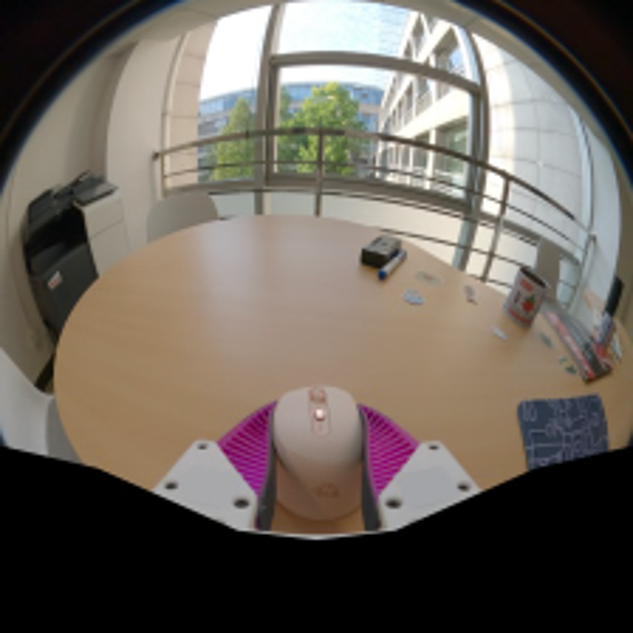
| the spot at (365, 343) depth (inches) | 11.0 |
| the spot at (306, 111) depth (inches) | 47.8 |
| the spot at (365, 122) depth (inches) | 47.2 |
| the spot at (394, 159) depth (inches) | 52.0 |
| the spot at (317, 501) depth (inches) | 4.4 |
